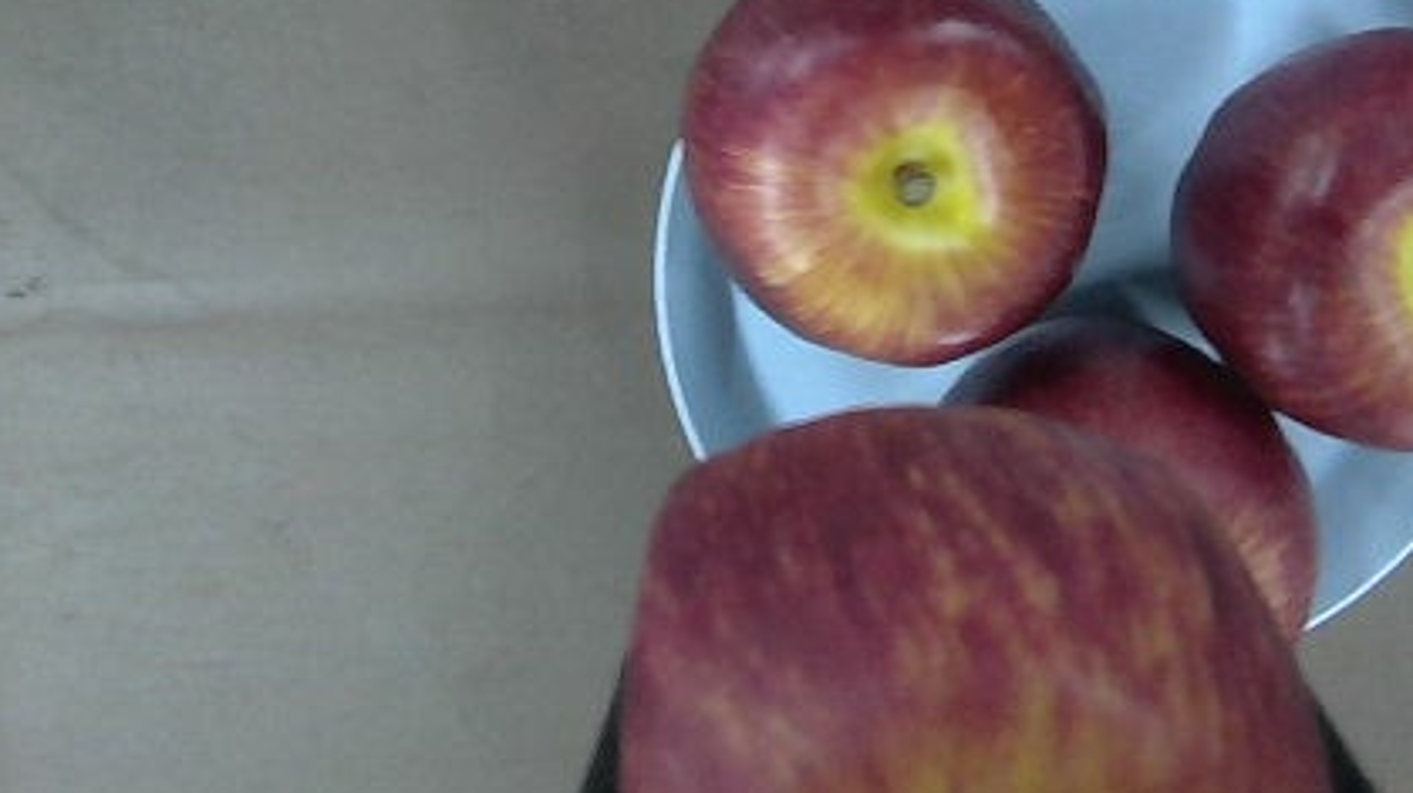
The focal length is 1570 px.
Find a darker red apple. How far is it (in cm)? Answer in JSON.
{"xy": [969, 713], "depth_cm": 11.7}
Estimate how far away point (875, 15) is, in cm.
26.6
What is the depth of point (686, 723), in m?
0.124
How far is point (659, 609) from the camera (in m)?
0.136
